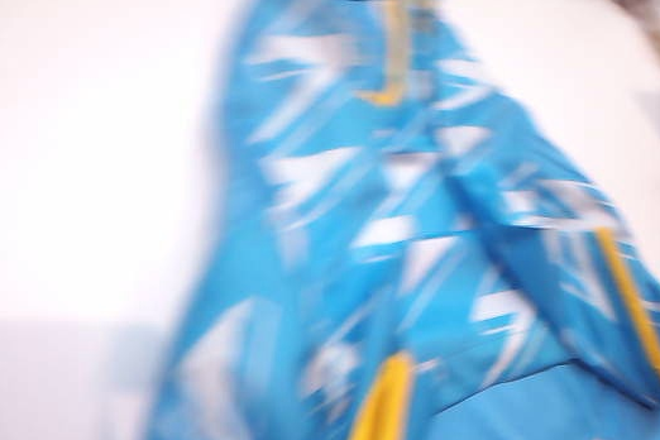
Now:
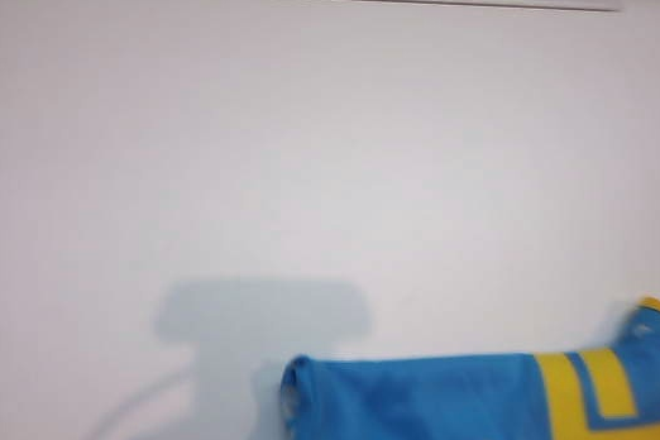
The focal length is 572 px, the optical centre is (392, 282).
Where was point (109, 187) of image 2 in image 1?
out of view
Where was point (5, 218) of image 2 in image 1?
out of view
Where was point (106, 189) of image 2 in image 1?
out of view
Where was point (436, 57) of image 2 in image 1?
out of view
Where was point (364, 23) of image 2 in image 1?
out of view
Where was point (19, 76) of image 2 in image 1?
out of view
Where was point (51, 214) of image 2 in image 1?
out of view
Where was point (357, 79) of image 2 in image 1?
out of view
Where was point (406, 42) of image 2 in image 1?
out of view
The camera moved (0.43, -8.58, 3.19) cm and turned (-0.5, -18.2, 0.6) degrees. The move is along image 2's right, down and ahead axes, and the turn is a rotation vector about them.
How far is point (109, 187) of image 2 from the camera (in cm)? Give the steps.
In image 1: out of view, so can't triangulate
Depth by eye ≈ 24.3 cm
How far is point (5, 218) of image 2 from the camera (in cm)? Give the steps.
In image 1: out of view, so can't triangulate
Depth by eye ≈ 22.6 cm
